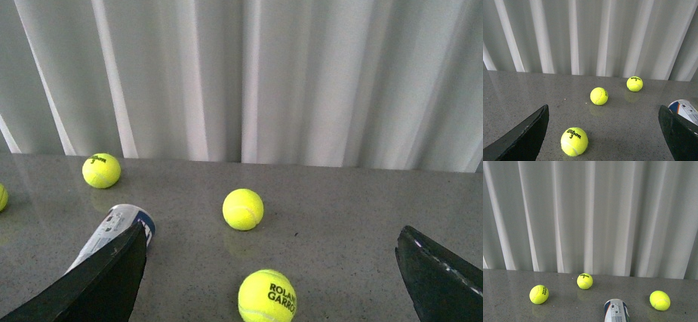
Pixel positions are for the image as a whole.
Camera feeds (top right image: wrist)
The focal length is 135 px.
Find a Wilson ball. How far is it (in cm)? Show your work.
Position in the image: (574, 142)
Edge pixels: (560, 141), (588, 141)
Span in the image = 588 - 560 = 28 px
Real span ~ 6.9 cm
Depth = focal length * real span / span in the image = 135 * 6.9 / 28 = 33.3 cm
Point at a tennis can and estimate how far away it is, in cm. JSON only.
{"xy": [684, 108], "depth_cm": 38.5}
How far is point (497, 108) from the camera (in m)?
0.474
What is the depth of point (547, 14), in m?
0.565
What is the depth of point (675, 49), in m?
0.616
